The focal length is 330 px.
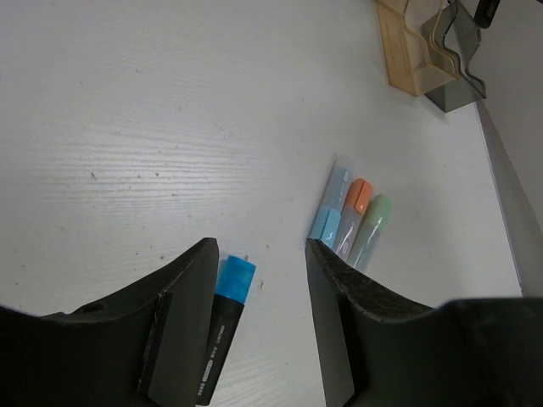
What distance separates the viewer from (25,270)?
0.192 m

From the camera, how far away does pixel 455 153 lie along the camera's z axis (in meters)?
0.557

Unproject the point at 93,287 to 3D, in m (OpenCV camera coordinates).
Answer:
(-0.115, 0.050, 0.211)

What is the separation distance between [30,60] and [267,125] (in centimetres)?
19.0

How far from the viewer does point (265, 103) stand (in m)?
0.330

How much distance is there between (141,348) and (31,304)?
0.568 feet

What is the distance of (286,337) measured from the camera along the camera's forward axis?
28.6cm

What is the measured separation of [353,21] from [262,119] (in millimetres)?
252

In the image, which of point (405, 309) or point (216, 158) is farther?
point (216, 158)

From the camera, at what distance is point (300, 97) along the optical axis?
362 millimetres

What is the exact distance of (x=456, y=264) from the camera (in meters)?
0.483

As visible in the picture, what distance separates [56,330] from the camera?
43 mm

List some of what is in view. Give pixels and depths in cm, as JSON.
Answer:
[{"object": "blue cap", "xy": [236, 278], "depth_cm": 25.4}]

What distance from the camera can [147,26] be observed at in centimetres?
27.2

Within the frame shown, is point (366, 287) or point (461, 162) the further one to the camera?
point (461, 162)

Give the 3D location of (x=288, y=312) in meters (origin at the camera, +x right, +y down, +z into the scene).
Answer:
(0.013, 0.092, 0.294)

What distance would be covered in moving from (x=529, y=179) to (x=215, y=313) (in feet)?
2.315

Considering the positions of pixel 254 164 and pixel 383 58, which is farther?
pixel 383 58
